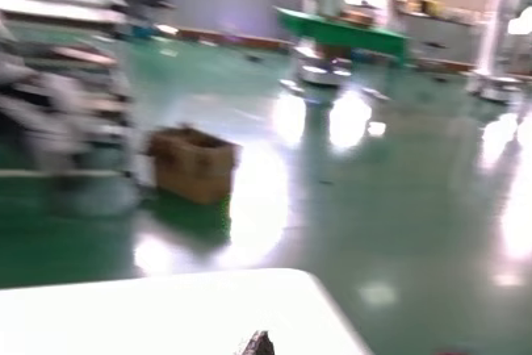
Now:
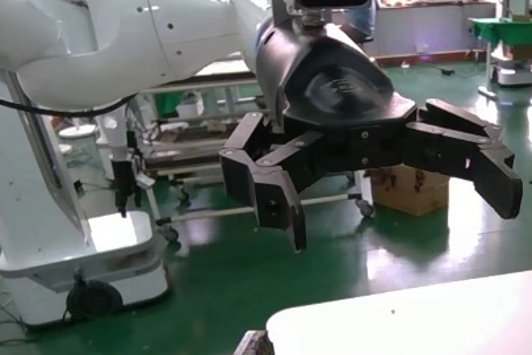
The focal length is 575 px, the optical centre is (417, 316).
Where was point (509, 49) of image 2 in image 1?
[319, 47]
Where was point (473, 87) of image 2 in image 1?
[277, 79]
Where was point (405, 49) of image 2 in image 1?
[211, 25]
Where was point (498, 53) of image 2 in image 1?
[305, 49]
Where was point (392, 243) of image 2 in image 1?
[167, 229]
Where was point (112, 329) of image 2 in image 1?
out of view
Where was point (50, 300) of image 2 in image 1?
out of view
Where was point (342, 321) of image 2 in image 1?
[62, 309]
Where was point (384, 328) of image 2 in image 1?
[113, 319]
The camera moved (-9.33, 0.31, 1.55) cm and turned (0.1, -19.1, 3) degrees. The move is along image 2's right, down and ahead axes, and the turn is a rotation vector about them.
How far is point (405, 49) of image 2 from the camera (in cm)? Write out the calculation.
Same point in image 1: (211, 25)
Lens distortion: small
With the camera's turn undone = (211, 25) rotated by (-0.1, 19.1, -3) degrees = (397, 50)
Shift in x = 397 − 405 = -8 px, too small to triangulate
Depth by eye ≈ 553.8 cm
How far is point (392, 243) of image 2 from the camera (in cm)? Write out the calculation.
Same point in image 1: (167, 229)
Lens distortion: small
With the camera's turn undone = (167, 229) rotated by (-0.1, 19.1, -3) degrees = (369, 244)
Shift in x = 369 − 392 = -23 px
Pixels from centre = 369 − 417 = -48 px
Depth = (focal length × move right − pixels from centre × move ahead) / shift = (575 × (-9.33) − (-48) × 1.55) / (-23) = (-5364.75 − (-74.4)) / (-23) = -5290.35 / (-23) = 230.0 cm
